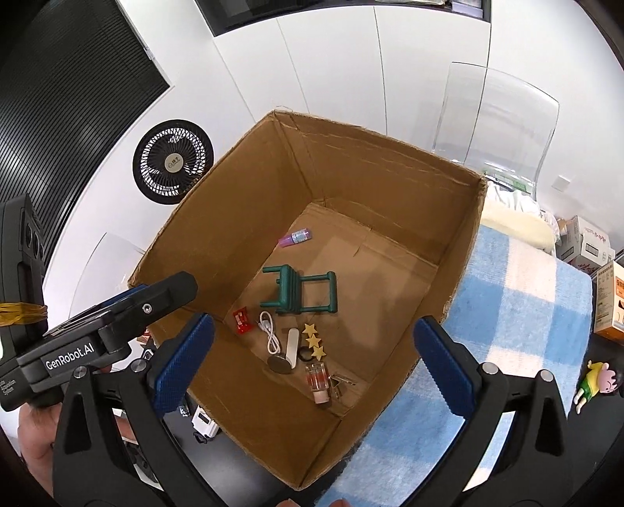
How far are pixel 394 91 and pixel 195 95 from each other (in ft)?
3.17

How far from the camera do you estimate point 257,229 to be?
0.37m

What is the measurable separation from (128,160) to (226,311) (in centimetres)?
92.2

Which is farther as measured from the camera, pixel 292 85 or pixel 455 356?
pixel 292 85

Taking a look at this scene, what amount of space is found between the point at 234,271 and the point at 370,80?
0.96 meters

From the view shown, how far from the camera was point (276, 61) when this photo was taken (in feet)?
2.95

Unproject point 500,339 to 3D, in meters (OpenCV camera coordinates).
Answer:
(0.294, 0.145, 0.270)

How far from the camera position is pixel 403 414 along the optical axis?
26.7 centimetres

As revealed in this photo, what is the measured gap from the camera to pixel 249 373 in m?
0.27

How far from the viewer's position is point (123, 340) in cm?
7.1

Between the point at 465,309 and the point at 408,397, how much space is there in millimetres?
159

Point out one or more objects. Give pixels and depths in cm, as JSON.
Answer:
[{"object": "blue checked cloth", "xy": [507, 312], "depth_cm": 28.3}]

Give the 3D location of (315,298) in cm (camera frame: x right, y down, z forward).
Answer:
(0.4, 8.0, 37.1)

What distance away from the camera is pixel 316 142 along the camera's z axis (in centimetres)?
29.9

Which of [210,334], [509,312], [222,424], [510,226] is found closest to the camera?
[210,334]

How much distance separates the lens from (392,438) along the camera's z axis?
0.25m

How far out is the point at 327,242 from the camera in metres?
0.41

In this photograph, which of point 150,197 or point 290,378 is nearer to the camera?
point 290,378
